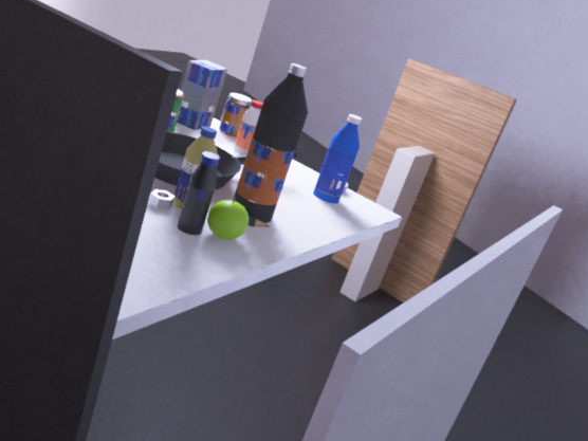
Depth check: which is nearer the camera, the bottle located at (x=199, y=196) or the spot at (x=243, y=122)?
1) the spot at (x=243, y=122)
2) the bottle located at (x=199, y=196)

2)

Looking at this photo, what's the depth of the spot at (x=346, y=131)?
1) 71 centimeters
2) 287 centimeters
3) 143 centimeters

3)

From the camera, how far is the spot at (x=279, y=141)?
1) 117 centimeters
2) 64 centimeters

1)

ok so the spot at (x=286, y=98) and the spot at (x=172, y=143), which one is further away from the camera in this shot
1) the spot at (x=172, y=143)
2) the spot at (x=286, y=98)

1)

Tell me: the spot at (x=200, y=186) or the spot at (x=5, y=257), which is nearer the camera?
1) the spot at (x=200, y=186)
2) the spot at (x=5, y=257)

2)

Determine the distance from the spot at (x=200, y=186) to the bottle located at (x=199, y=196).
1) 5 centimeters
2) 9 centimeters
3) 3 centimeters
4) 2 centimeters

4)

